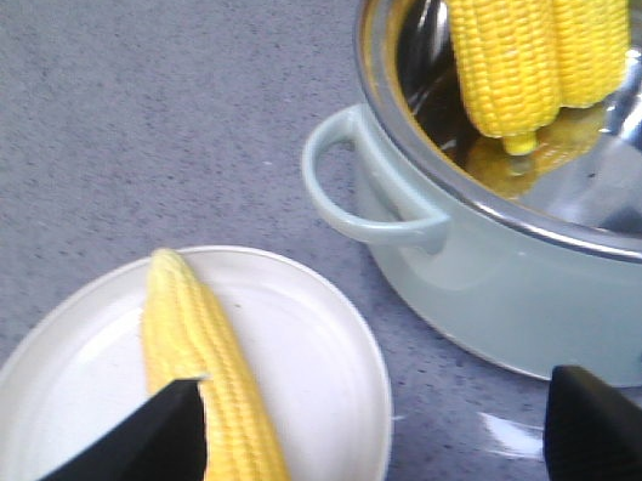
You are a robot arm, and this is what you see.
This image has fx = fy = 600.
The corn is the target; the vertical direction the pale plate at pixel [70, 380] needs to travel in the image is up.
In this photo, the way the corn must go, left or right, to reach the pale plate at pixel [70, 380] is left.
